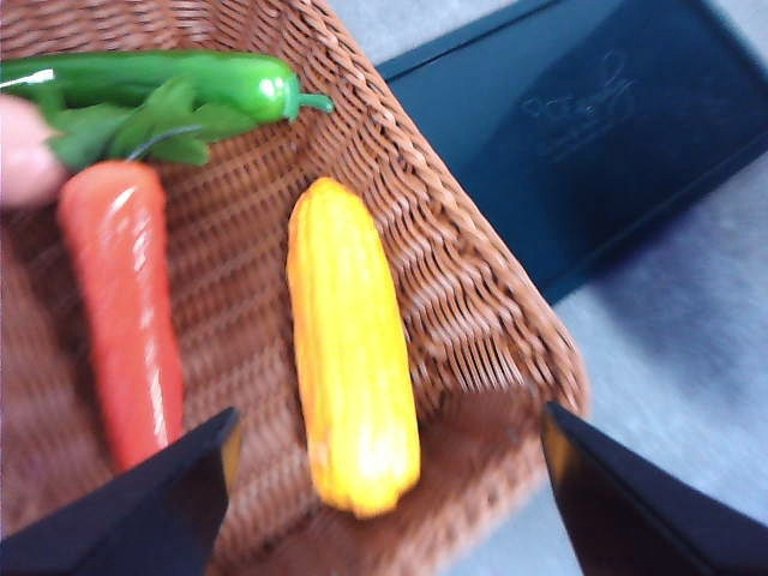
1. Is the green pepper at (155, 84) less than 47 centimeters from where the fingers end? Return a boolean.
true
2. How far should the hand move laterally to line up with the red carrot at (121, 317)? A rough figure will do. Answer in a sentence.
It's 11 centimeters to the left.
3. distance camera the red carrot at (121, 317)
A rough figure will do. Tell me briefly.
Maybe 21 centimeters.
4. Is it a move to the right to line the TCP up with the corn at (352, 349)? Return a boolean.
false
5. Along the line the hand is pointing, how far ahead of the fingertips does the corn at (352, 349) lie? A rough figure will do. Tell me briefly.
Still 8 centimeters.
